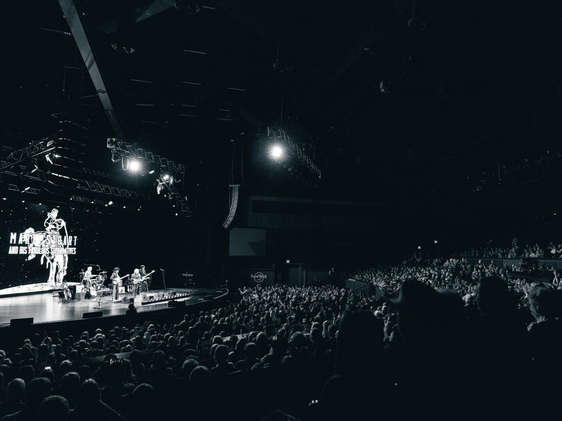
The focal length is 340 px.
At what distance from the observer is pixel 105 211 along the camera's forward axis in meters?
17.5

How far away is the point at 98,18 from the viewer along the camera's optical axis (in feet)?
21.4

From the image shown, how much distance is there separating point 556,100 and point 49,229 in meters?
20.8

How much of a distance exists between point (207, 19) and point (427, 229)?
2259cm

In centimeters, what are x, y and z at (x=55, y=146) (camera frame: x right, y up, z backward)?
(-557, 158, -850)

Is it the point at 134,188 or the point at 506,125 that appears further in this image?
the point at 134,188

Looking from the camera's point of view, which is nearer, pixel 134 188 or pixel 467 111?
pixel 467 111

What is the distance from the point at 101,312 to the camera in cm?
985

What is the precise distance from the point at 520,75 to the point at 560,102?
1.95m

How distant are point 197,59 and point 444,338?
10073 millimetres

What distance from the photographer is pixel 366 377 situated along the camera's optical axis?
1697 mm

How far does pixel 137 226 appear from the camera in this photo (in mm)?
19719

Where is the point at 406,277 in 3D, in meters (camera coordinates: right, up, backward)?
(6.44, -3.43, -16.93)

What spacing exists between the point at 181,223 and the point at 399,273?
13417mm

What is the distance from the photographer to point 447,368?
6.30 feet

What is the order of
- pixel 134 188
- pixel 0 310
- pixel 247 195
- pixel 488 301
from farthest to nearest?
pixel 247 195, pixel 134 188, pixel 0 310, pixel 488 301

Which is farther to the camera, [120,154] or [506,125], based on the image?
[506,125]

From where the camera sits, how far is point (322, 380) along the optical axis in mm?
2594

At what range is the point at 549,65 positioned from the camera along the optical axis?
914 centimetres

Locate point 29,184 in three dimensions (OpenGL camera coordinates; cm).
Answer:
(-854, 89, -1171)

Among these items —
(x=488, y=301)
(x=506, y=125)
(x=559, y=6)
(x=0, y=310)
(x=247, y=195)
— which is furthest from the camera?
(x=247, y=195)

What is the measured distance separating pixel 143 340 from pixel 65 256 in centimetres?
1269

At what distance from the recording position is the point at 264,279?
23179 mm
